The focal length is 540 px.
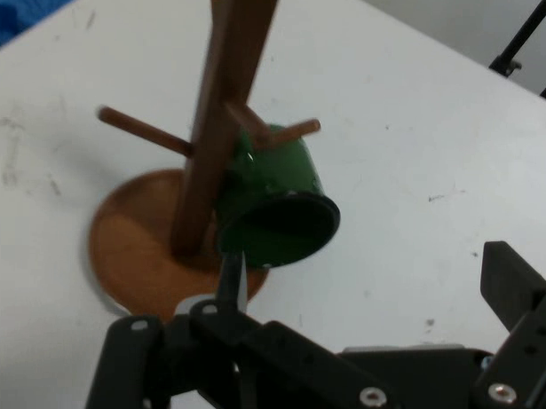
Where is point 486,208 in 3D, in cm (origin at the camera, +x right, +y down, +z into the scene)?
(20.8, 0.3, 52.6)

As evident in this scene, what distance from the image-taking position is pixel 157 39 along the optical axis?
55.8 centimetres

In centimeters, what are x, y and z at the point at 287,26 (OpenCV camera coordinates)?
(1.7, -21.2, 63.8)

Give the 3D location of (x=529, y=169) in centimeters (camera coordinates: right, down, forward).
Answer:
(27.3, -3.7, 57.8)

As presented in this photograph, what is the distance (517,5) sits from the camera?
37.83 inches

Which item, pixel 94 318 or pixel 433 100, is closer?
pixel 94 318

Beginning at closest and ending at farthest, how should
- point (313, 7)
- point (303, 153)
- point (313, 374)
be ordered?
point (313, 374) < point (303, 153) < point (313, 7)

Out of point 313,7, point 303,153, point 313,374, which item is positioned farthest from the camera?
point 313,7

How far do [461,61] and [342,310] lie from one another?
0.408 m

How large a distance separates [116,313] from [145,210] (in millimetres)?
84

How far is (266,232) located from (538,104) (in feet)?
1.491

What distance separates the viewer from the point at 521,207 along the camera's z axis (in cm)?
53.8

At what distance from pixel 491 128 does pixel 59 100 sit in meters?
0.452

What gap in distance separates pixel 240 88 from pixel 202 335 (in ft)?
0.570

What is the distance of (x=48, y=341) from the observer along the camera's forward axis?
352 mm

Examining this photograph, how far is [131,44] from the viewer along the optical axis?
54.2 cm

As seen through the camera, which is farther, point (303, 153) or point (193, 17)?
point (193, 17)

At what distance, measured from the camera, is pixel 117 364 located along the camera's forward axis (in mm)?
116

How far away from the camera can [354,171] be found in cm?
51.5

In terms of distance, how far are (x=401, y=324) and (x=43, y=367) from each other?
10.21 inches

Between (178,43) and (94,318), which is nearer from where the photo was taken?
(94,318)

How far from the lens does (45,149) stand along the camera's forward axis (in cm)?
44.1

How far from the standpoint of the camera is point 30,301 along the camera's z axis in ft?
1.195
